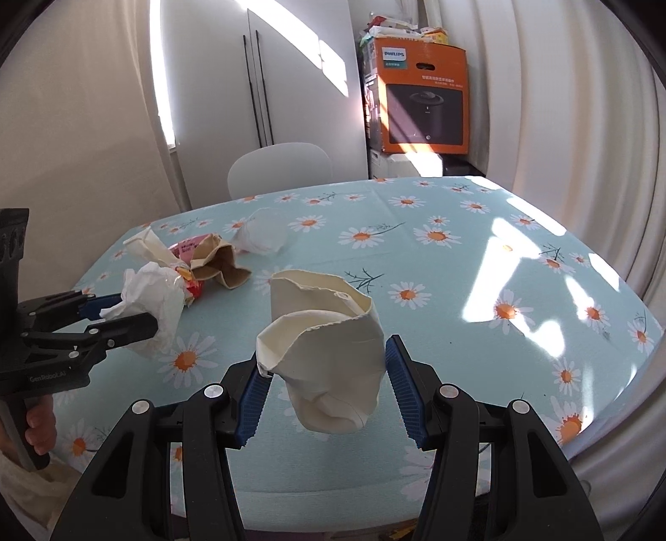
How far is the spot at <368, 399> away from the white chair at <281, 167> (cm)? A rough figure will do.
Approximately 92 centimetres.

How far is the spot at <319, 169> away from the spot at <326, 384> (cm)? A rough figure will do.
Approximately 91 centimetres.

How far is the spot at <174, 278> away from the spot at <385, 356> (cm)? A rough figure will do.
Approximately 15 centimetres.

How far is the spot at <364, 306> away from the spot at <423, 144> (cm)? A rough figure will do.
Approximately 112 centimetres.

